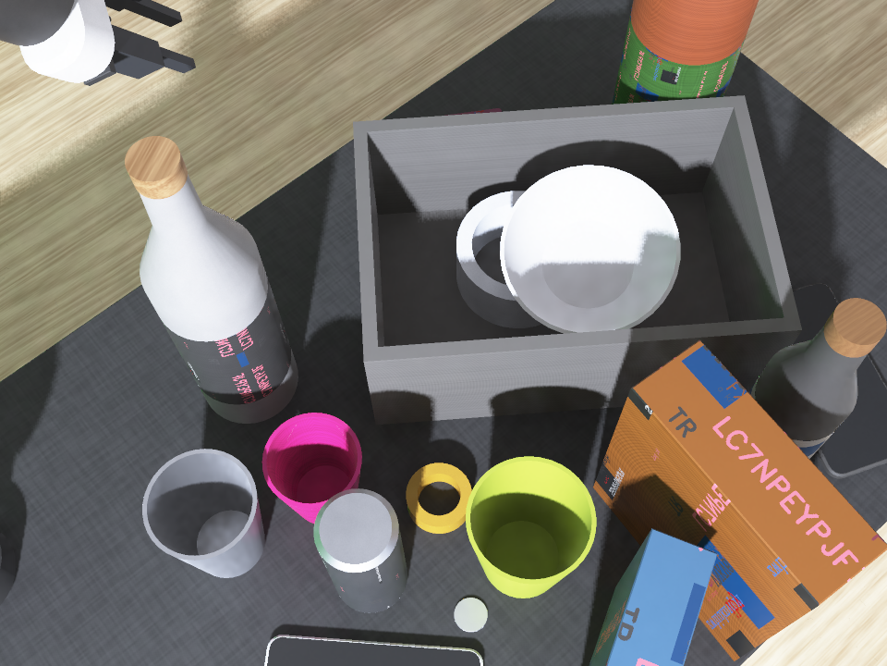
Q1. Is the bottle located at (820, 375) less than 300 mm from the camera? Return a boolean.
A1. false

Q2. Can you measure the box located at (732, 499) to point (589, 185)? No need to be exact.
A2. ~298 mm

Q3. How far does the camera sit from the box located at (732, 499)? No need to be exact.
A3. ~595 mm

Q4. Does the cup located at (529, 524) fall at a range of less than 1600 mm from the camera? Return a boolean.
A4. true

